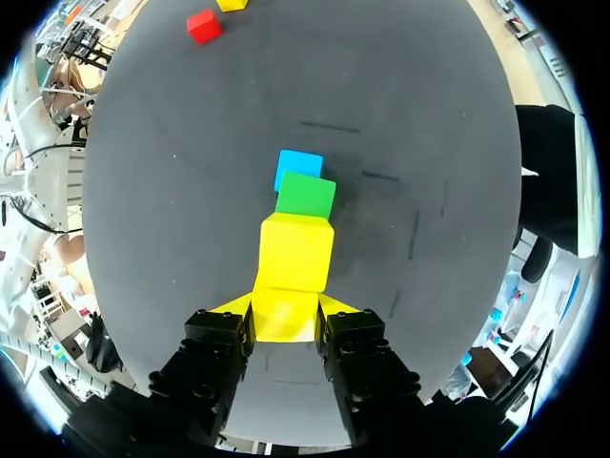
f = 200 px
What distance is there between the surface at [222, 214] and the surface at [310, 81], in m?
Answer:
Approximately 0.146 m.
How far does the camera sit from the surface at [173, 72], in m?
Answer:
Roughly 0.152 m from the viewpoint.
Which has more distance from the camera: the surface at [236, 296] or the surface at [310, 81]?
Answer:
The surface at [236, 296].
Which object, the surface at [222, 214] or the surface at [133, 308], has more distance to the camera?
Answer:
Looks like the surface at [133, 308].
What's the z-distance of the surface at [303, 357] from the camera, in m?
Answer:
0.199 m.
Using depth, how far is the surface at [173, 72] from the surface at [265, 247], in m?
Answer:
Close to 0.230 m.
For this image, determine the depth of the surface at [265, 247]. Use m.
Answer:
Somewhere near 0.084 m.
